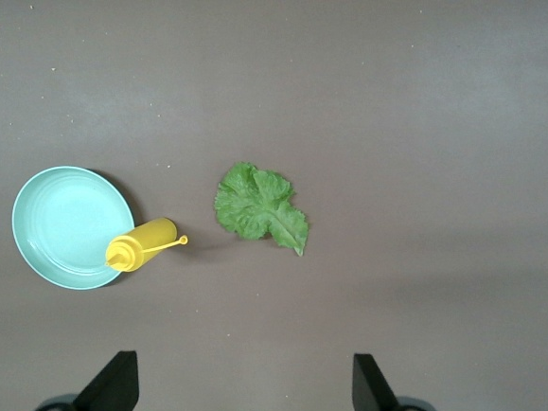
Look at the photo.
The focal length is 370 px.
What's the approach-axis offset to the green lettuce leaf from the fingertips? The axial distance from the jaws to the green lettuce leaf is 16.1 inches.
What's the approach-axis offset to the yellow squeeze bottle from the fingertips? The axial distance from the jaws to the yellow squeeze bottle is 11.0 inches.
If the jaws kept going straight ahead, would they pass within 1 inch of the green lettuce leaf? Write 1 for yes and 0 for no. 0
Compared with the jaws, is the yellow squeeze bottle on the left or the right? The lateral correction needed for the yellow squeeze bottle is to the left.
